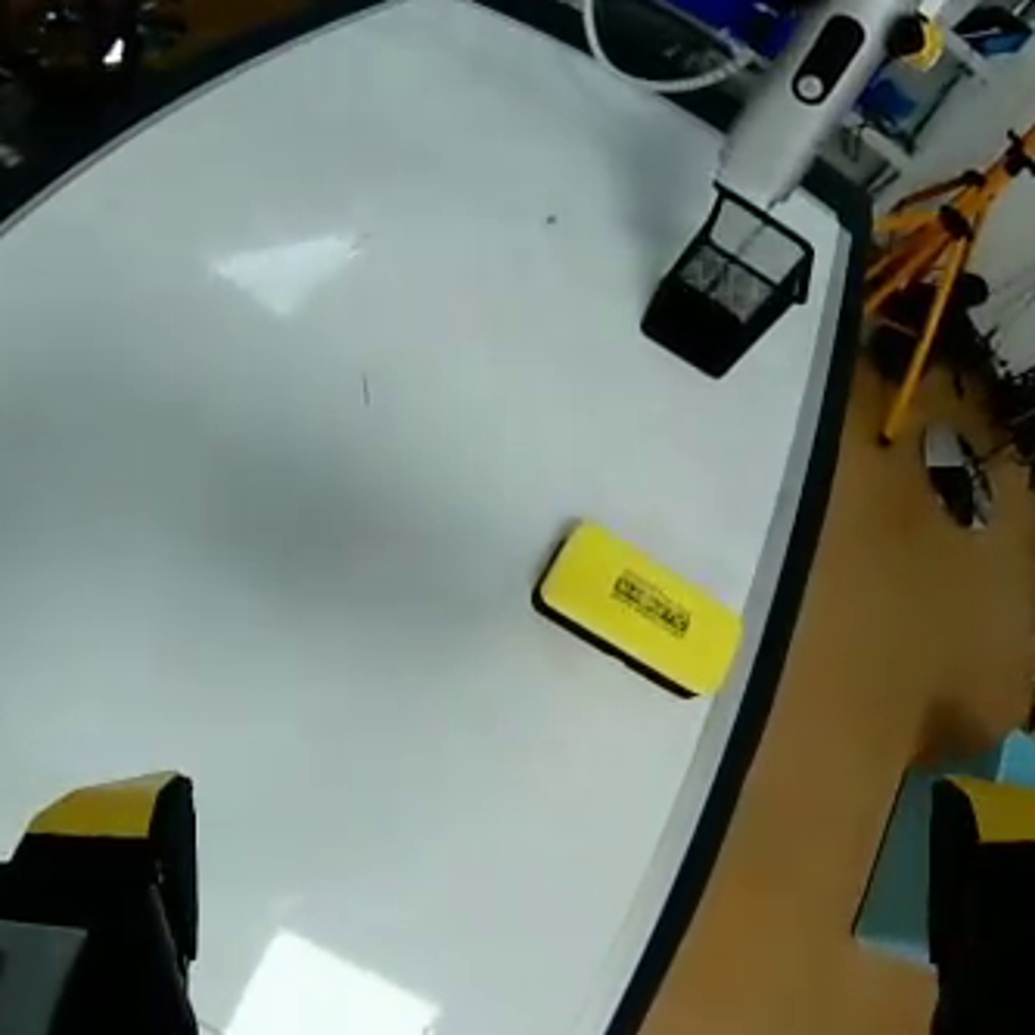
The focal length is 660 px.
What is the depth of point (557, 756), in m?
0.310
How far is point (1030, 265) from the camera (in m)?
1.938
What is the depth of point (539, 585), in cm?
32.9
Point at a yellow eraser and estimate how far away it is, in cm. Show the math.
Location: (604, 592)
Edge pixels: (554, 560), (728, 664)
Size in the image = sqrt((728 - 554)^2 + (664 - 560)^2) = 203 px
Physical size ≈ 10.8 cm
Depth = focal length * physical size / size in the image = 660 * 10.8 / 203 = 35.1 cm
